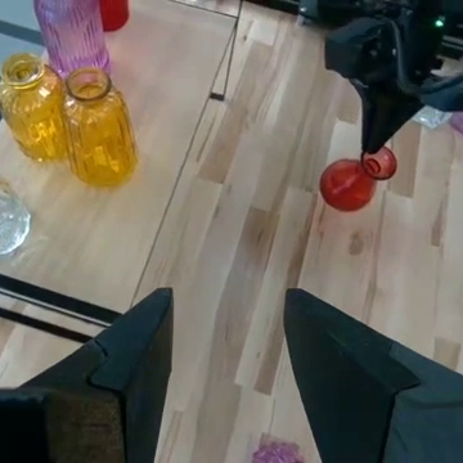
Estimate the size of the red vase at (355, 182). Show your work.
Real size ≈ 9.2 cm
Edges: (320, 193), (393, 171)
Size in pixels = √((393 - 320)² + (193 - 171)²) = 76 px
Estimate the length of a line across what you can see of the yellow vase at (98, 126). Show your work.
Real size ≈ 5.2 cm
Edges: (68, 129), (130, 124)
Size in pixels = √((130 - 68)² + (129 - 124)²) = 62 px
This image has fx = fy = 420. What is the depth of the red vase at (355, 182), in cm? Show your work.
Distance from the camera = focal length × real size / size in pixels = 420 × 9.2 / 76 = 50.8 cm
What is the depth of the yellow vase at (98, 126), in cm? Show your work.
Distance from the camera = focal length × real size / size in pixels = 420 × 5.2 / 62 = 35.2 cm
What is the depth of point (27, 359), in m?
0.481
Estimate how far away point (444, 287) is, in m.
0.547
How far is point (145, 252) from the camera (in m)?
0.386
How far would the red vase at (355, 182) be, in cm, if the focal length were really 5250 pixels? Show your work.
Distance from the camera = focal length × real size / size in pixels = 5250 × 9.2 / 76 = 635.5 cm
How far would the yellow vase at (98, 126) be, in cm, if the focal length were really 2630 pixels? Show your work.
Distance from the camera = focal length × real size / size in pixels = 2630 × 5.2 / 62 = 220.6 cm
